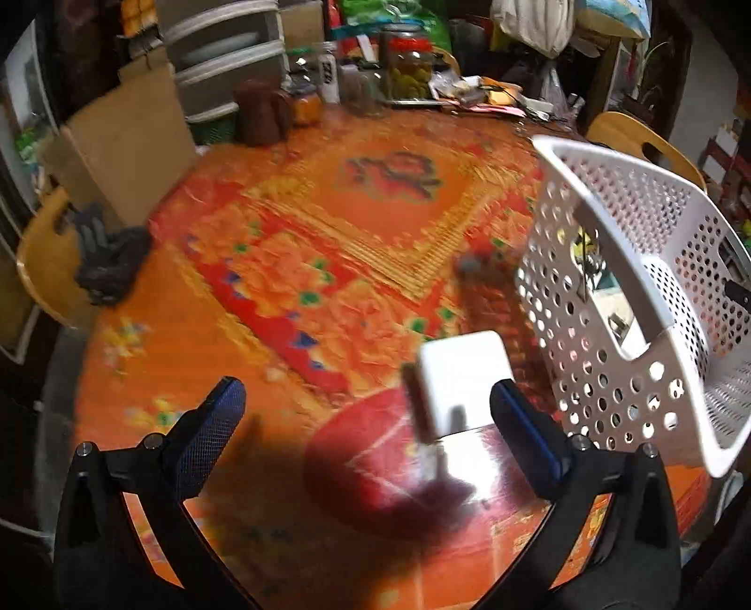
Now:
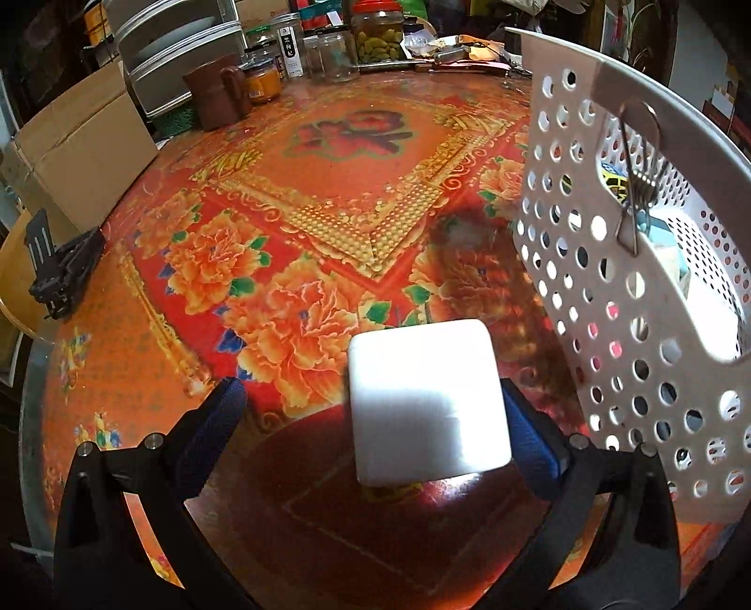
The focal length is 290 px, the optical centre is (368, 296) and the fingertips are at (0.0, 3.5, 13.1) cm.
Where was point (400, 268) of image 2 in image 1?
[433, 295]
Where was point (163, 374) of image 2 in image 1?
[237, 363]
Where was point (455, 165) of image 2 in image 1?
[474, 214]
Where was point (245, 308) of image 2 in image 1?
[315, 315]
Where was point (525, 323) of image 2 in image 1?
[518, 339]
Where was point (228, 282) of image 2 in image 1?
[296, 293]
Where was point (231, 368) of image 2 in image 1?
[304, 360]
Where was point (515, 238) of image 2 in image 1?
[515, 279]
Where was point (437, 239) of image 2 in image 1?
[460, 275]
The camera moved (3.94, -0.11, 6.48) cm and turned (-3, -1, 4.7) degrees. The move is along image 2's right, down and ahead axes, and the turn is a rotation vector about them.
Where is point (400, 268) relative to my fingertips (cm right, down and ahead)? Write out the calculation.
In image 1: (433, 295)
Lens distortion: small
Corrected for the turn = (433, 295) rotated by (3, 1, -4.7) degrees = (438, 274)
Shift in x = 438 - 400 = 38 px
Pixels from centre = 438 - 368 = 70 px
Depth = (focal length * move right - pixels from centre * move ahead) / shift = (290 * 3.94 - 70 * 6.48) / 38 = (1142.6 - 453.6) / 38 = 689 / 38 = 18.1 cm
Right of the camera = (x - centre x) * depth / focal length = (400 - 368) * 18.1 / 290 = 2.0 cm
Down from the camera = (y - centre y) * depth / focal length = (268 - 296) * 18.1 / 290 = -1.7 cm
Offset = (right, down, depth) - fingertips = (2.0, -1.7, 18.1) - (0.0, 3.5, 13.1) = (2.0, -5.2, 5.0) cm
Between the fingers? no
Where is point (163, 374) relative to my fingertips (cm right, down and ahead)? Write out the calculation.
In image 1: (237, 363)
Lens distortion: too large to triangulate
Estimated depth ~ 15.2 cm
Right of the camera ~ -13.6 cm
Down from the camera ~ 5.1 cm
Offset = (right, down, depth) - fingertips = (-13.6, 5.1, 15.2) - (0.0, 3.5, 13.1) = (-13.6, 1.6, 2.1) cm
Between the fingers? no
